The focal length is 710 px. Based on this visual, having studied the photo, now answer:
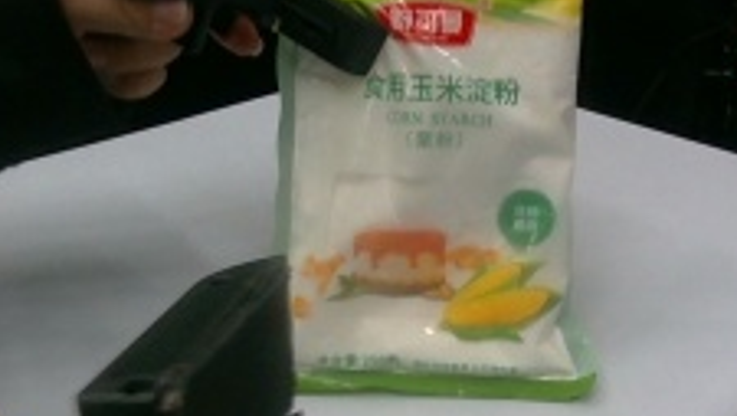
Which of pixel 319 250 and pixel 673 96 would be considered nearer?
pixel 319 250

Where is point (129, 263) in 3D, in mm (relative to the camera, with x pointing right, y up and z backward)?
(-145, -36, -461)

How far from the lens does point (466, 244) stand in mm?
312

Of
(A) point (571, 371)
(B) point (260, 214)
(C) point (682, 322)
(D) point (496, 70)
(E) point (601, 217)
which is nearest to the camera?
(D) point (496, 70)

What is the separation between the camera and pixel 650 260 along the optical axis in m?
0.40

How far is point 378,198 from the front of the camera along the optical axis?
1.012 feet

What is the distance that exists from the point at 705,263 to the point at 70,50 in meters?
0.34

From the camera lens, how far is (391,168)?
0.30 metres

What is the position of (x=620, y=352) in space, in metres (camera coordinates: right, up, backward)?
(0.124, -0.070, -0.332)

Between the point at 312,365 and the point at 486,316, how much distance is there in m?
0.08

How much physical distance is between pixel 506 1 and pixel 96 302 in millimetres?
283

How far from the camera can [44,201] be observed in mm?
553

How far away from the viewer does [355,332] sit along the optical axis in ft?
1.05

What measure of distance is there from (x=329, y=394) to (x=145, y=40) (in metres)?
0.17

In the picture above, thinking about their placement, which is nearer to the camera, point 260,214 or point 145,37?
point 145,37

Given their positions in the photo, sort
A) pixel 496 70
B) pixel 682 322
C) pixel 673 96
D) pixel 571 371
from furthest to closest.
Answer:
1. pixel 673 96
2. pixel 682 322
3. pixel 571 371
4. pixel 496 70

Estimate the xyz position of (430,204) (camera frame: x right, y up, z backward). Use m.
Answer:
(0.028, 0.001, -0.310)

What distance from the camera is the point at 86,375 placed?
36.5 centimetres

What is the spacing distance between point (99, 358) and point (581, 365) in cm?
24.0

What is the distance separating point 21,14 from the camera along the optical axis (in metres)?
0.31

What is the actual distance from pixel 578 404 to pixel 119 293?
0.886 feet

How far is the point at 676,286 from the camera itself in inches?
14.79

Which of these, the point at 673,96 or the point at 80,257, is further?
the point at 673,96
